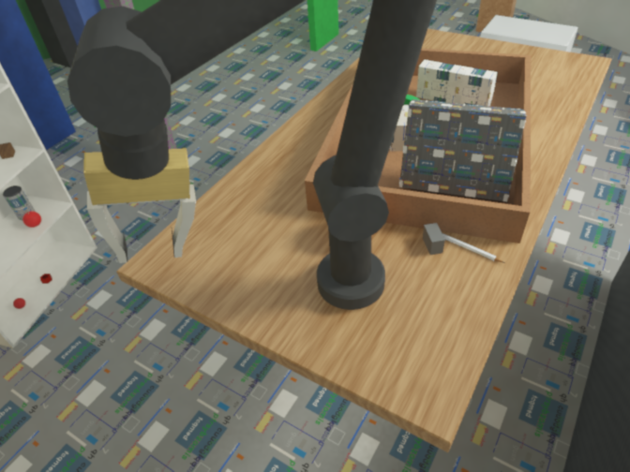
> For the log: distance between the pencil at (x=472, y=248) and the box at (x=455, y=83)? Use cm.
Around 50.3 cm
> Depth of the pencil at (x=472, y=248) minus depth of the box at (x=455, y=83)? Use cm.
Around -31.5 cm
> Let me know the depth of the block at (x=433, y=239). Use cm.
Around 86.9 cm
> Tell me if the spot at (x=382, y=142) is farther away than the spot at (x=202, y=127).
No
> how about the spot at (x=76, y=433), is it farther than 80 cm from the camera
Yes
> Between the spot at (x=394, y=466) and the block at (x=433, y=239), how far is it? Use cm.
Around 83.9 cm
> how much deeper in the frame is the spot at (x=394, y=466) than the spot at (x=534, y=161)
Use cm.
Around 34.6 cm
